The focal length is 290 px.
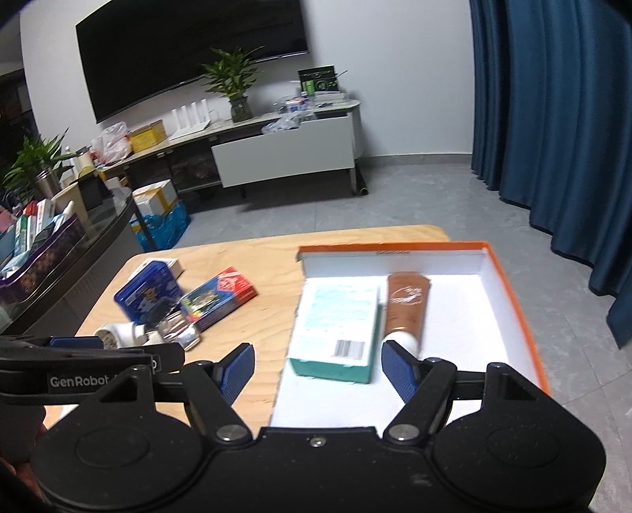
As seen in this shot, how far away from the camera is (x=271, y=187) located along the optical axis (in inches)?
61.91

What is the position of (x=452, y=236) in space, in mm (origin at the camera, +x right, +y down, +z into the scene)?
(511, -163, 1041)

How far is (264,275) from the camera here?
1.279ft

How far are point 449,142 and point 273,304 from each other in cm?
161.9

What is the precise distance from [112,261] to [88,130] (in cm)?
161.0

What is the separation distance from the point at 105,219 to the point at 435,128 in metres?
1.63

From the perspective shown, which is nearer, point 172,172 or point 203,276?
point 203,276

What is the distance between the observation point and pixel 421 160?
61.61 inches

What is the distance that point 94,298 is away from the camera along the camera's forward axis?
20.06 inches

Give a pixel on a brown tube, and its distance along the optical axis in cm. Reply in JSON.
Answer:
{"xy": [407, 308], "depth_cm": 27.0}

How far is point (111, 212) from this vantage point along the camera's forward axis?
576mm

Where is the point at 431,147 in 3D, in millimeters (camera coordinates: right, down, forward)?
(662, -771, 1511)

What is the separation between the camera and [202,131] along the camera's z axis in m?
1.27

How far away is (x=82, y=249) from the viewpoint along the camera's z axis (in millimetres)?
445

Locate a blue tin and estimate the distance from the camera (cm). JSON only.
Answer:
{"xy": [146, 296], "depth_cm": 32.5}

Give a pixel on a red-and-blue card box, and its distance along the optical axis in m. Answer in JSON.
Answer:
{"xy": [219, 296], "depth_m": 0.338}

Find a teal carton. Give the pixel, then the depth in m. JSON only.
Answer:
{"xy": [340, 316], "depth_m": 0.271}

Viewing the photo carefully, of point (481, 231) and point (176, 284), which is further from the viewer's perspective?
point (481, 231)

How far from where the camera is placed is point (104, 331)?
10.30 inches

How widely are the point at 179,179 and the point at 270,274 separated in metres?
1.26

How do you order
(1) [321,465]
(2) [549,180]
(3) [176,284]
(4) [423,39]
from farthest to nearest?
(4) [423,39], (2) [549,180], (3) [176,284], (1) [321,465]

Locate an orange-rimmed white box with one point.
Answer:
(510, 284)

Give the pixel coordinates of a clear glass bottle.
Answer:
[178,330]
